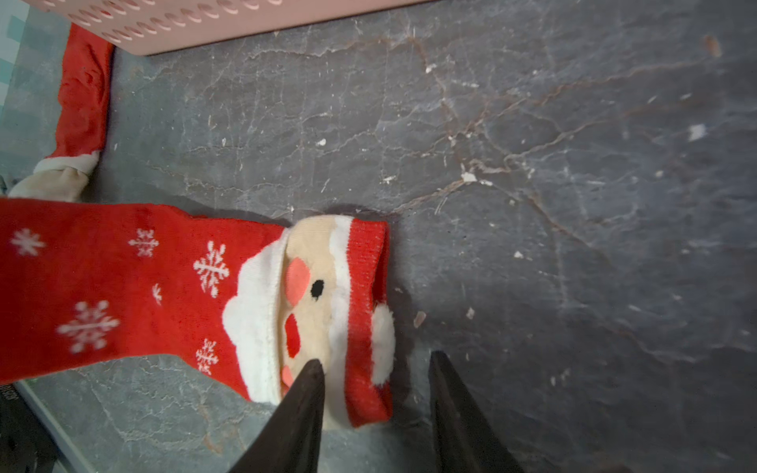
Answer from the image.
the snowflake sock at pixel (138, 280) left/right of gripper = Left
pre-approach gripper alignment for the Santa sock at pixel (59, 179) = Left by 24.7 cm, up by 2.8 cm
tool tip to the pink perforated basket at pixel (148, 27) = 23.6 cm
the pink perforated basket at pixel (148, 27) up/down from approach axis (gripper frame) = Up by 12.1 cm
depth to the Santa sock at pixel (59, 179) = 20.6 cm
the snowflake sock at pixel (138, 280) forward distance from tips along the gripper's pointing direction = 5.5 cm
